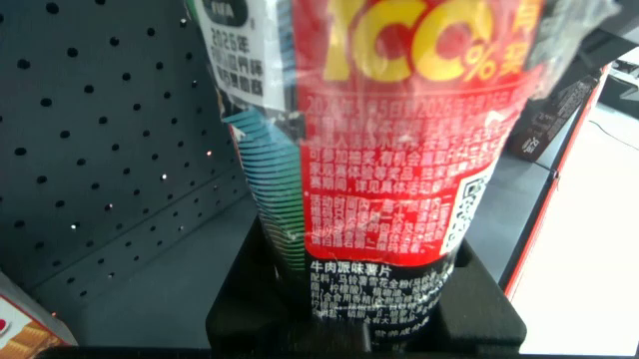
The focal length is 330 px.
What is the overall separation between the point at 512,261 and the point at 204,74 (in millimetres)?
389

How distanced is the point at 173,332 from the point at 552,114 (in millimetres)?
540

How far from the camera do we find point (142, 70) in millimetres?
241

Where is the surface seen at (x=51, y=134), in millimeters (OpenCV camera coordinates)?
(-177, -33, 215)

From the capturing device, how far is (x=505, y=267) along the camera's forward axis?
371 mm

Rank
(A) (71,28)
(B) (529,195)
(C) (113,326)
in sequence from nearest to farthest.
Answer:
(A) (71,28)
(C) (113,326)
(B) (529,195)

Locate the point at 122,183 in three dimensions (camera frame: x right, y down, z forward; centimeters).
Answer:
(-16.3, 0.0, 27.1)

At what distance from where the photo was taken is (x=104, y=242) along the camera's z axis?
0.28 m

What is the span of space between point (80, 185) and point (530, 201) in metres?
0.53

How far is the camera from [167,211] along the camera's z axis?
1.050 ft

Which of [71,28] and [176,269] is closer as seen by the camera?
[71,28]

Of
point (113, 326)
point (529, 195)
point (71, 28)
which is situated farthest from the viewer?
point (529, 195)

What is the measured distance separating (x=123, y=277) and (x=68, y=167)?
0.13 m

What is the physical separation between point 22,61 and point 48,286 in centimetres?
17.4

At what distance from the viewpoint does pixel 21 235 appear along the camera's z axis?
22.8cm

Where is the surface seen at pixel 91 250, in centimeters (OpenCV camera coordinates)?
(-19.2, 5.7, 27.4)

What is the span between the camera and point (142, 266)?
318 millimetres

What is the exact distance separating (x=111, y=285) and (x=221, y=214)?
4.90 inches

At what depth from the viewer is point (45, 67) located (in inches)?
7.71

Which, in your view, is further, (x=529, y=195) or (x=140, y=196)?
(x=529, y=195)

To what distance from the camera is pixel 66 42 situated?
0.649 feet

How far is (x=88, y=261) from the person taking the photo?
0.28 metres
